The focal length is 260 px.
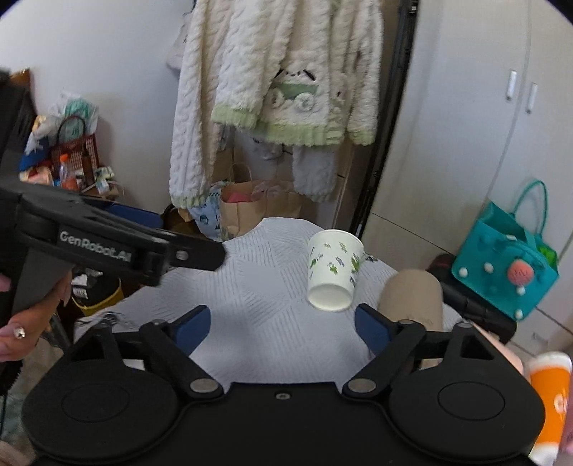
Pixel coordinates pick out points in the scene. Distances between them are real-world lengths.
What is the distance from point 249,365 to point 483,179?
78.9 cm

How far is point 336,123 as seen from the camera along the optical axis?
1.989ft

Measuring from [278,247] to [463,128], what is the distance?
0.661 m

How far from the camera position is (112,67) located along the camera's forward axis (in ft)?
2.549

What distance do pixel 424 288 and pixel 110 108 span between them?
130.1 cm

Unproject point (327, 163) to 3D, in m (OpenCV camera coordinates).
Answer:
(0.164, -0.307, 0.913)

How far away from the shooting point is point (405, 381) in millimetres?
56

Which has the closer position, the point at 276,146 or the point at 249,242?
the point at 249,242

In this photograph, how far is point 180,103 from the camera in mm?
667

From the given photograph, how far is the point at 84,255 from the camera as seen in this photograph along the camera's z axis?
0.091m

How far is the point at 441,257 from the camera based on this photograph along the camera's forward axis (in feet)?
2.415

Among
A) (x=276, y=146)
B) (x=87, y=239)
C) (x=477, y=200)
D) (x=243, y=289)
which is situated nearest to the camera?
(x=87, y=239)

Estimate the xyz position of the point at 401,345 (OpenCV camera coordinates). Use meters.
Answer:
(0.037, 0.030, 0.074)

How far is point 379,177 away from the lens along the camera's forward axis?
84.0 centimetres

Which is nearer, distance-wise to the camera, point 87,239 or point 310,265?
point 87,239

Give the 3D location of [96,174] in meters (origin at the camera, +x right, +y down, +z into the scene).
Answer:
(-0.746, -0.298, 0.852)

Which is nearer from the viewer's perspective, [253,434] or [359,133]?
[253,434]

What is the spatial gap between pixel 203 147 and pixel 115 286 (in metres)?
0.579

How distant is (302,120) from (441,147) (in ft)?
1.419

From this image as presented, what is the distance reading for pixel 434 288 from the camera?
25.0 cm

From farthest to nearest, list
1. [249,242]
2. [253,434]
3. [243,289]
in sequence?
[249,242]
[243,289]
[253,434]

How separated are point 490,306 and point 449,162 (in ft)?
1.423

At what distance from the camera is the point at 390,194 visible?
824mm
